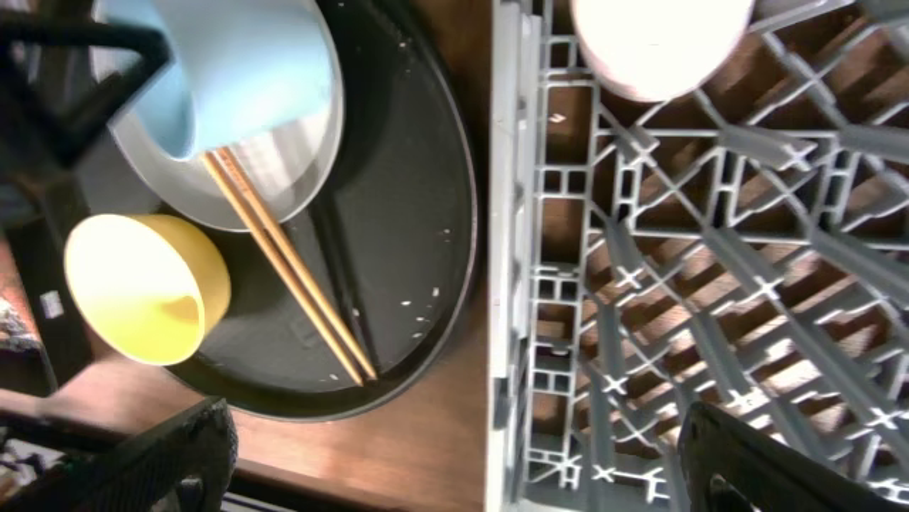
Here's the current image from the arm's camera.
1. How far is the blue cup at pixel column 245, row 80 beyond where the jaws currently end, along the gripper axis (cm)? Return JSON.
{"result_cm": 17.2}
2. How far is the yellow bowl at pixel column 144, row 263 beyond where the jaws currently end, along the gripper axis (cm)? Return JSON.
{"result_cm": 26.8}
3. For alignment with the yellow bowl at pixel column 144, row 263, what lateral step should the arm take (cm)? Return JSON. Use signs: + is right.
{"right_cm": -25.6}
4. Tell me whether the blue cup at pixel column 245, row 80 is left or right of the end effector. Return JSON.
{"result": "left"}
